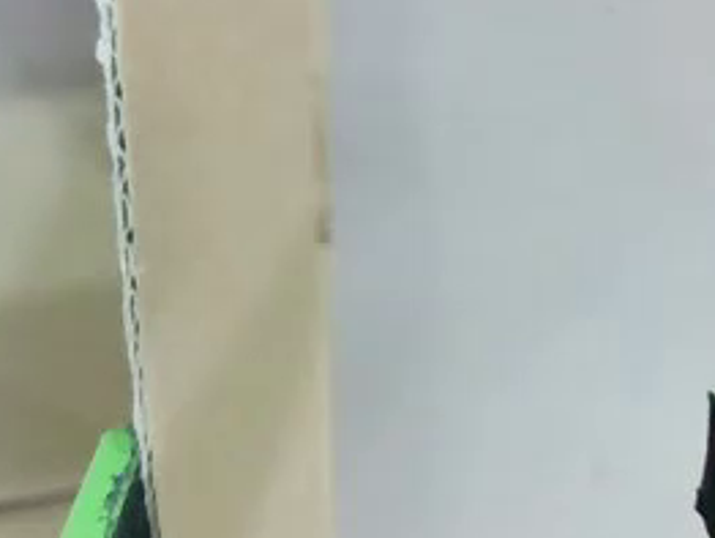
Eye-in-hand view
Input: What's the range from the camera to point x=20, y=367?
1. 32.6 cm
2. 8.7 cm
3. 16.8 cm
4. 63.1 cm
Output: 1. 32.6 cm
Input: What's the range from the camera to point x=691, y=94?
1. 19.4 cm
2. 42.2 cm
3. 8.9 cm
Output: 2. 42.2 cm
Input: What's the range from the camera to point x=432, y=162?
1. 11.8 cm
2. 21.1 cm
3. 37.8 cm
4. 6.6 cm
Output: 3. 37.8 cm
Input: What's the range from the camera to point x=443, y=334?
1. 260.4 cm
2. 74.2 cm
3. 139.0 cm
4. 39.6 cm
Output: 4. 39.6 cm
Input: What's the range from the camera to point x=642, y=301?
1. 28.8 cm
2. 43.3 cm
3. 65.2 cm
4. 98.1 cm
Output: 2. 43.3 cm
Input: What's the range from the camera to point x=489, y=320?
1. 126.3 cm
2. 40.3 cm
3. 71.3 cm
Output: 2. 40.3 cm
